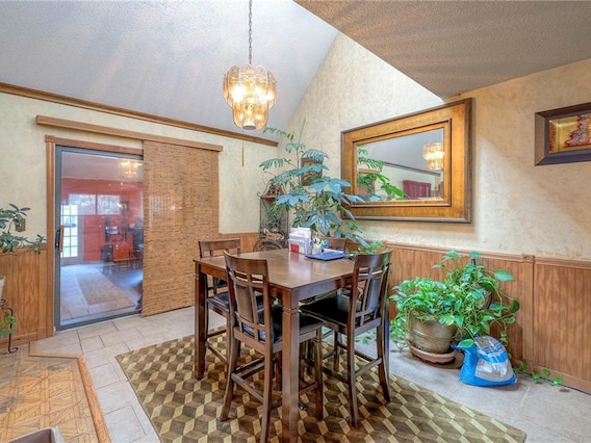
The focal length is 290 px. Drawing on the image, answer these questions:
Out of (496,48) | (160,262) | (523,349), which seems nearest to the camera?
(496,48)

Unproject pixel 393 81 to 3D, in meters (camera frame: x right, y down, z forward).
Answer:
(1.06, -1.53, 3.20)

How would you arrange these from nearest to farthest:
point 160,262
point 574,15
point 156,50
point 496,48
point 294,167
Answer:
point 574,15 → point 496,48 → point 156,50 → point 160,262 → point 294,167

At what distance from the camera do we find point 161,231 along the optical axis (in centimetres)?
359

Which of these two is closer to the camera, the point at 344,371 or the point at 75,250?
the point at 344,371

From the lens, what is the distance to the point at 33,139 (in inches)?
109

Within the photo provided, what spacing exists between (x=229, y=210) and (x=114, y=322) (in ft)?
6.67

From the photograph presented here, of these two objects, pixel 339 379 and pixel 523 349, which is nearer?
pixel 339 379

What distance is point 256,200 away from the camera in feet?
15.2

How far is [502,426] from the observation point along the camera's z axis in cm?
178

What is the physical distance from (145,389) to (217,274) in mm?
1031

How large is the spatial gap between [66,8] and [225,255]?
263cm

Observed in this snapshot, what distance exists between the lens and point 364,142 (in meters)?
3.49

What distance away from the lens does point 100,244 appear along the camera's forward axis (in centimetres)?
327

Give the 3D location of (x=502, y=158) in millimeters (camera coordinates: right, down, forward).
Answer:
(1741, -533, 2528)

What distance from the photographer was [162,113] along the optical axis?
3.54 meters

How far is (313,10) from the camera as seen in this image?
157 cm

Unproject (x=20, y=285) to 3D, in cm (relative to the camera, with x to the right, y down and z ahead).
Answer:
(-271, 63, 270)

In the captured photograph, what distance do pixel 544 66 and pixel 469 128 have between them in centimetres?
61

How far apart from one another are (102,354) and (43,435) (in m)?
1.85

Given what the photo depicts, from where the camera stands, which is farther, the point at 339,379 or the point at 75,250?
the point at 75,250

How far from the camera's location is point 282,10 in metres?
3.18

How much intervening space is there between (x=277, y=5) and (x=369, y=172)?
2092 mm
